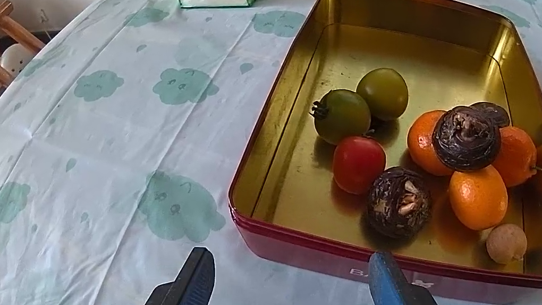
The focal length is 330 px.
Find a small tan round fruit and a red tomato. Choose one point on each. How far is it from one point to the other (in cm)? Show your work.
Small tan round fruit: pixel (507, 243), depth ≈ 15.1 cm
Red tomato: pixel (358, 163), depth ≈ 18.3 cm
Offset across the image ≈ 9.4 cm
Depth offset = 18.3 − 15.1 = 3.2 cm
Total distance = √(offset across the image² + depth offset²) = √(9.4² + 3.2²) = 9.9 cm
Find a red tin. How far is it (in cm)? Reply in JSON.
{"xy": [288, 149], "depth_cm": 22.0}
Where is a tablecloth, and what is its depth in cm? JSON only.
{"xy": [102, 127], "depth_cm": 25.1}
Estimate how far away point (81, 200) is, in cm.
21.3
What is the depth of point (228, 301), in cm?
17.0
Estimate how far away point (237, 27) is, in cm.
31.1
